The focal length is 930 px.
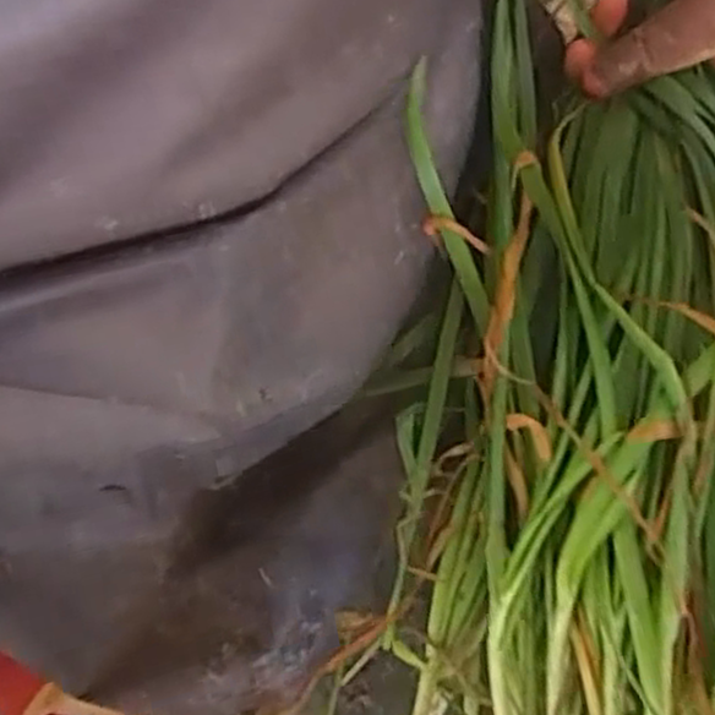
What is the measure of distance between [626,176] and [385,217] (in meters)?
0.11

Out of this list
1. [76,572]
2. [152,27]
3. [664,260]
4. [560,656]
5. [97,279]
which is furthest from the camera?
[76,572]

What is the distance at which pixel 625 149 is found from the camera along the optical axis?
1.317 feet

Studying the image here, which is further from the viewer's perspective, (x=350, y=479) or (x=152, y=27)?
(x=350, y=479)

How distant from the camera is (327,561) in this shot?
412 mm

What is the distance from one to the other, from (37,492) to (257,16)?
23.9 centimetres

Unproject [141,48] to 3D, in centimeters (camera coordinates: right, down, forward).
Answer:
(-5.1, -7.3, 22.9)

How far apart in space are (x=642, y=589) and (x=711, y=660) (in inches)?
1.42

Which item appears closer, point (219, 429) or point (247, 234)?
point (247, 234)

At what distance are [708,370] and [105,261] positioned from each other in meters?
0.22

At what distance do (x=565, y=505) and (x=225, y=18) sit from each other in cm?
20.5

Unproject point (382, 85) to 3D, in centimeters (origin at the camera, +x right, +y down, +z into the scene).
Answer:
(0.9, -8.8, 30.5)

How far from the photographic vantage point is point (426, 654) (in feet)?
1.20

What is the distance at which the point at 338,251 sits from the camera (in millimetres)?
349

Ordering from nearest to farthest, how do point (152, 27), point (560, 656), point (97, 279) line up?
point (152, 27)
point (97, 279)
point (560, 656)

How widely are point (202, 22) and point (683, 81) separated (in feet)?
0.83

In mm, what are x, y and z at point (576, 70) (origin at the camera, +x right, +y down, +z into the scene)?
(100, -131, 427)

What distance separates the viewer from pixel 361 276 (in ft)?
1.19

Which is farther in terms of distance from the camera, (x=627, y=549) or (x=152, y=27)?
(x=627, y=549)

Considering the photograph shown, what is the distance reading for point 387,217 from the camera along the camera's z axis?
1.214ft

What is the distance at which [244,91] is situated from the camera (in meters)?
0.26

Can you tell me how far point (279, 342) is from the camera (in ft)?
1.10

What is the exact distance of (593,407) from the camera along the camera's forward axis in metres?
0.35
